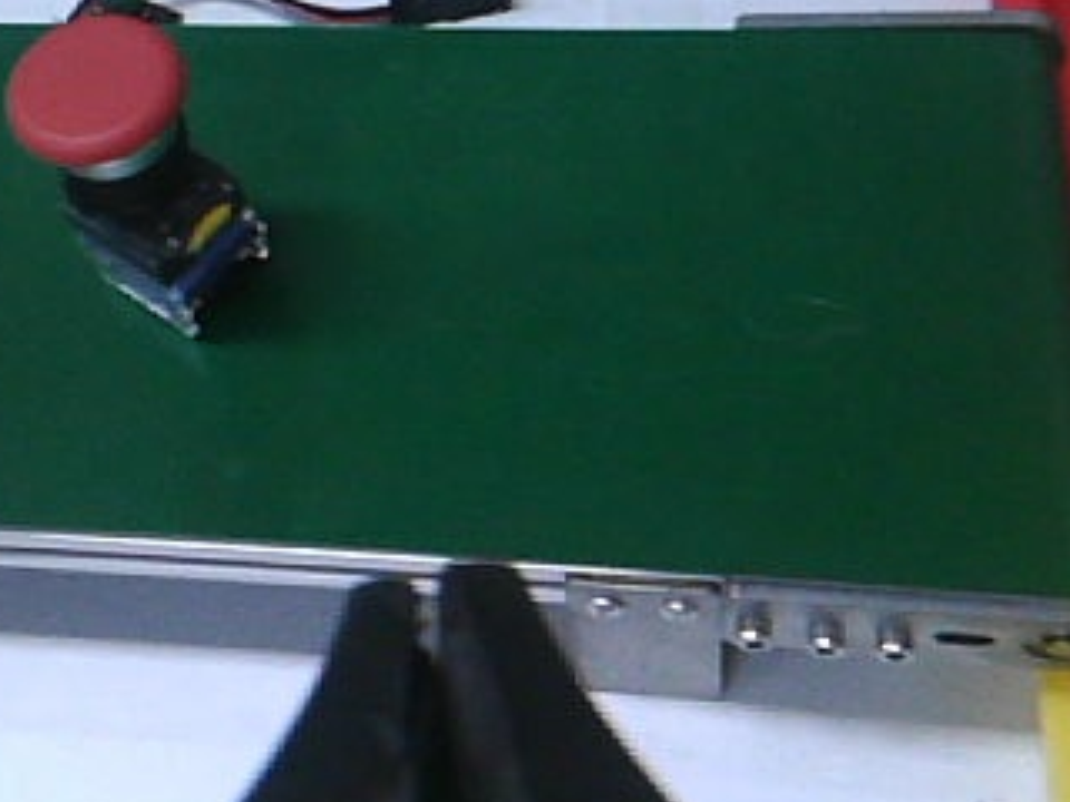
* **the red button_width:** 37 millimetres
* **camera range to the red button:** 338 millimetres
